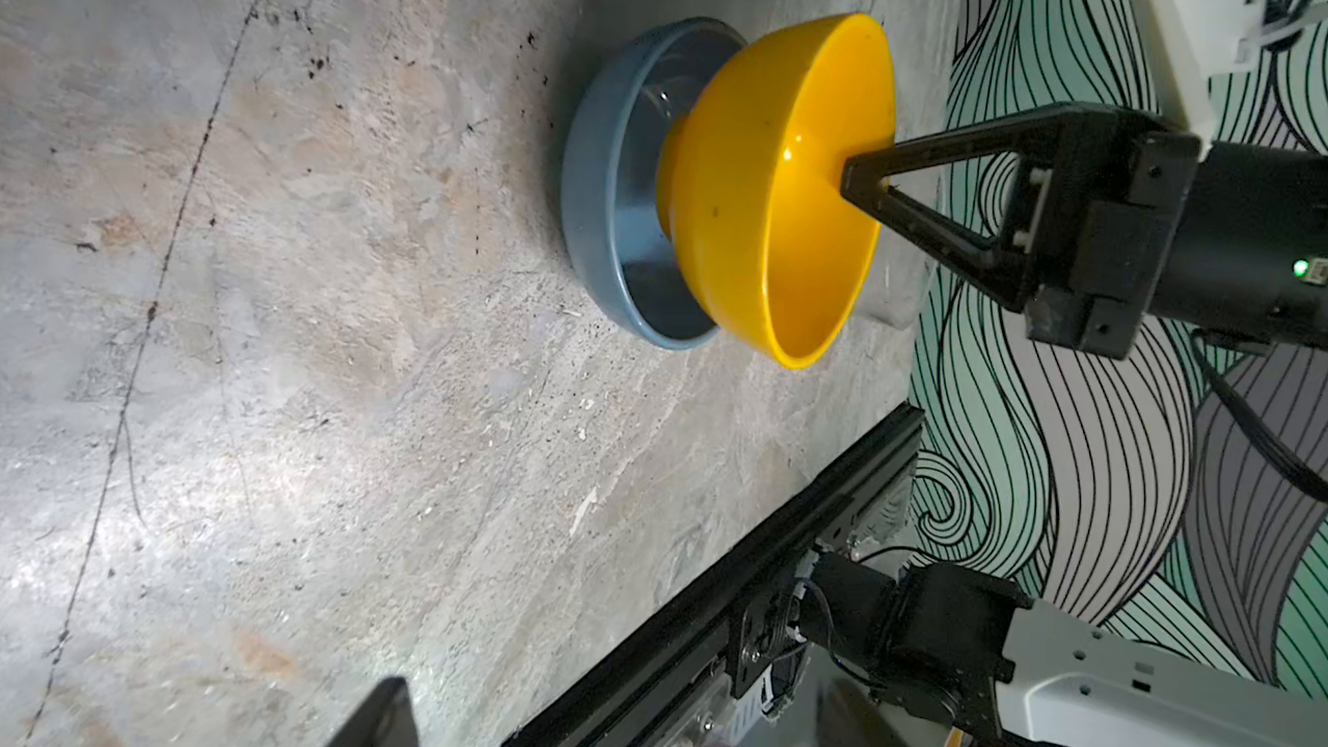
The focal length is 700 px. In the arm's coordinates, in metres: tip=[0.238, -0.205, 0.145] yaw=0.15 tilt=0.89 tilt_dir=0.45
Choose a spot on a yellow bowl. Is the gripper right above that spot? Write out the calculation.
Yellow bowl: at (744, 263)
Going straight down, the gripper lands at: (194, 435)
Error right in the image ≈ 0.133 m
Error up in the image ≈ 0.035 m
Image right, in the arm's axes = (cos(yaw), sin(yaw)) = (cos(0.15), sin(0.15)) = (0.989, 0.149)
Image up, in the arm's axes = (-sin(yaw), cos(yaw)) = (-0.149, 0.989)
Move = error right · image right + error up · image up = 0.133 · (0.989, 0.149) + 0.035 · (-0.149, 0.989) = (0.126, 0.054) m
New position = tip + move = (0.238, -0.205) + (0.126, 0.054) = (0.364, -0.151) m
Distance to move = √(0.126² + 0.054²) = 0.137 m
Lined up (within 0.02 m)? 0.137 ≥ 0.02, so no
